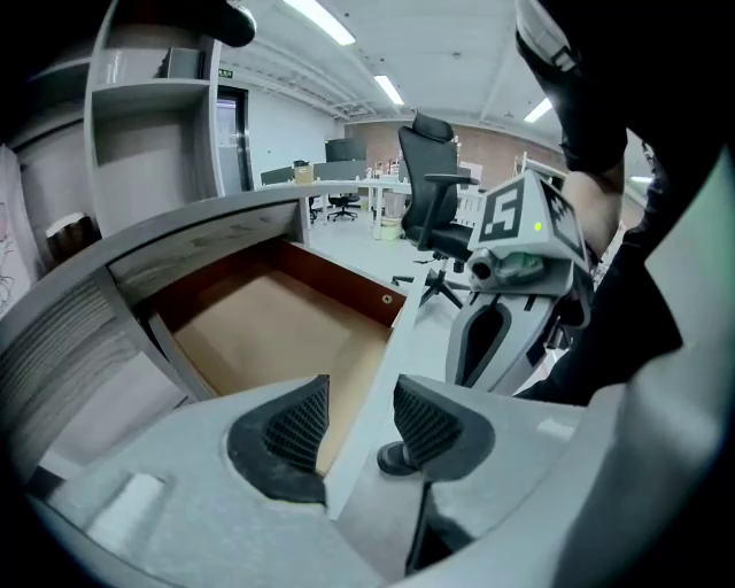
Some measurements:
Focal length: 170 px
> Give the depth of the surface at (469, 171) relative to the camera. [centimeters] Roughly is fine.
The depth is 150 centimeters.
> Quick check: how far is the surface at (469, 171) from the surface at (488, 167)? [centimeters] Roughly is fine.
It comes to 320 centimeters.
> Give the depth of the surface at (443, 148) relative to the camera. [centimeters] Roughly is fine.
Roughly 90 centimeters.
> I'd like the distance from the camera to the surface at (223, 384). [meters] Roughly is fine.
It's about 0.11 meters away.
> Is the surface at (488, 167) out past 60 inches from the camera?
Yes.
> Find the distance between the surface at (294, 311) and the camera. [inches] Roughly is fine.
About 7 inches from the camera.
